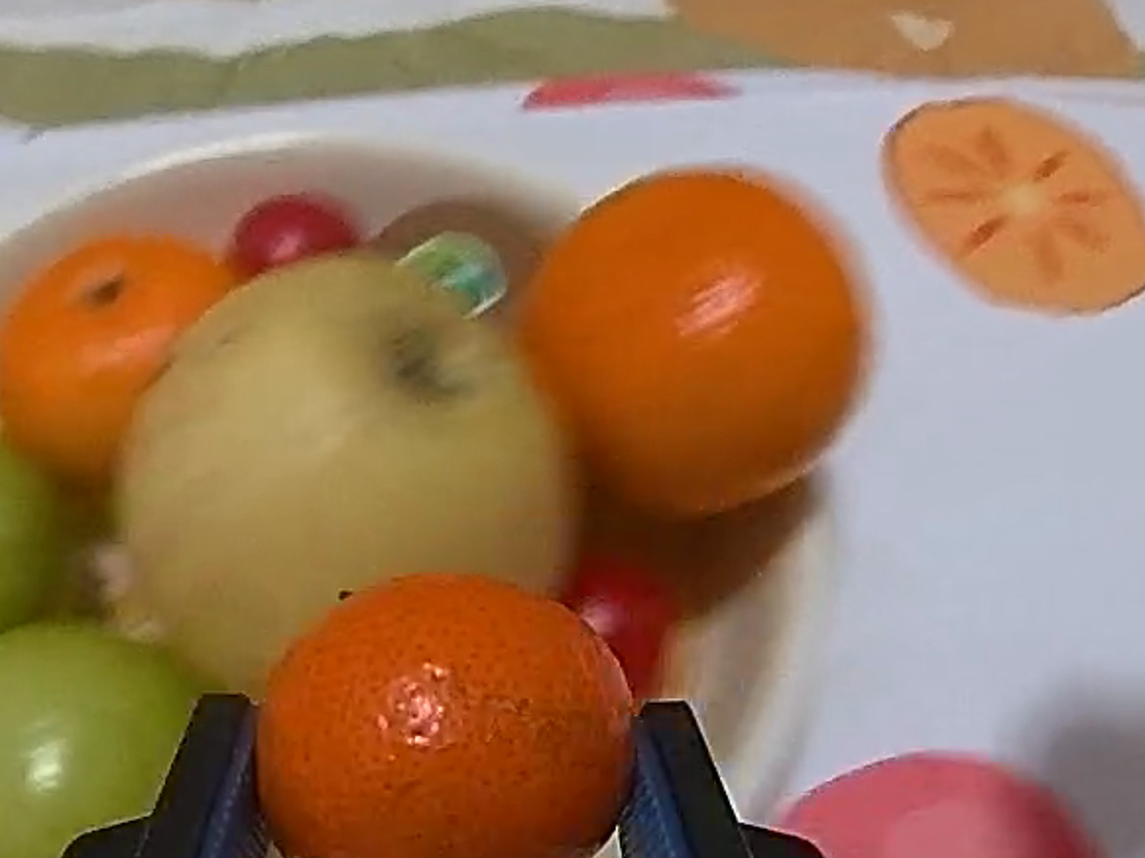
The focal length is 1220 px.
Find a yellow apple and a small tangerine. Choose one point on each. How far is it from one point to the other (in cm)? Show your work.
Yellow apple: at (347, 449), depth ≈ 16.0 cm
Small tangerine: at (445, 752), depth ≈ 10.2 cm
Difference across the image ≈ 2.8 cm
Depth difference = 16.0 - 10.2 = 5.8 cm
Distance = sqrt(difference across the image^2 + depth difference^2) = sqrt(2.8^2 + 5.8^2) = 6.4 cm
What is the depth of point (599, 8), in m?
0.63
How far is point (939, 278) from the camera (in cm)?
28.6
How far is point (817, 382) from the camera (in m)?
0.19
